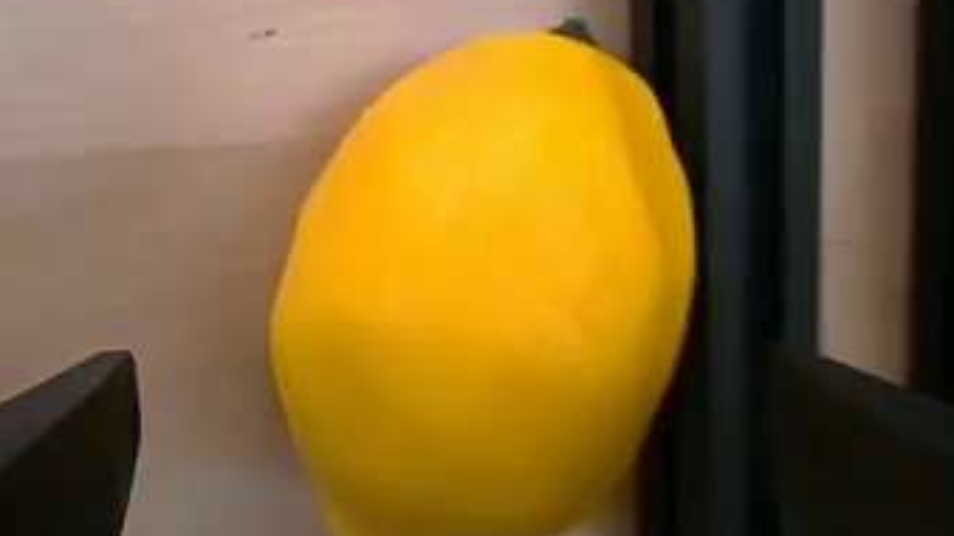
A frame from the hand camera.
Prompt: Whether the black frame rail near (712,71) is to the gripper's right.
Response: Yes

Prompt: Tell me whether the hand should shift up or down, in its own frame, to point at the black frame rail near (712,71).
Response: Up

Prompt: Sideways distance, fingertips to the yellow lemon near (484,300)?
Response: 0.4cm to the right

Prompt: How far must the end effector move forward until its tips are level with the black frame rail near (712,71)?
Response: 4.4cm

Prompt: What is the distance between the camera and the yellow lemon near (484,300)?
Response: 10.2cm

